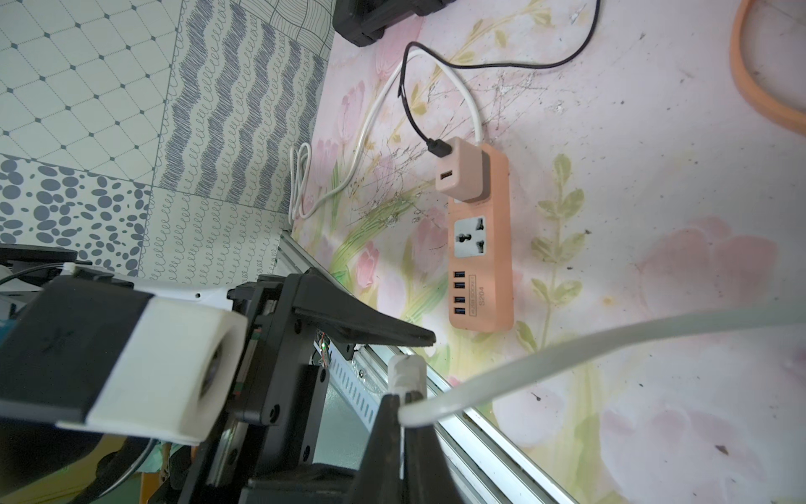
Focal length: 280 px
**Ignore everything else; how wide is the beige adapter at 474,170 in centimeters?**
5.6

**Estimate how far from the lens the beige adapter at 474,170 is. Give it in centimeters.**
23.8

